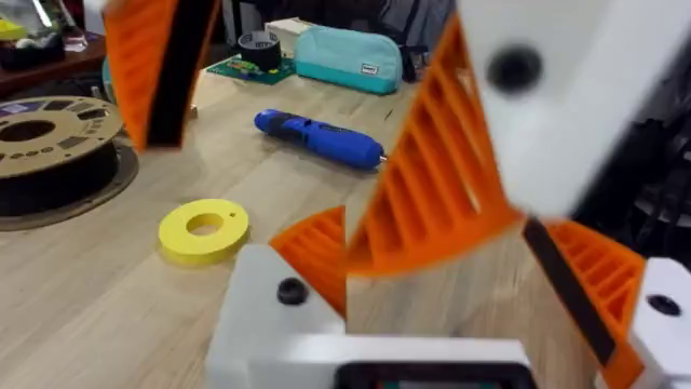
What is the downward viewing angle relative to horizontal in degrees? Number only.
35

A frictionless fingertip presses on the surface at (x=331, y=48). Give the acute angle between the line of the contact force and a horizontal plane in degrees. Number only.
30

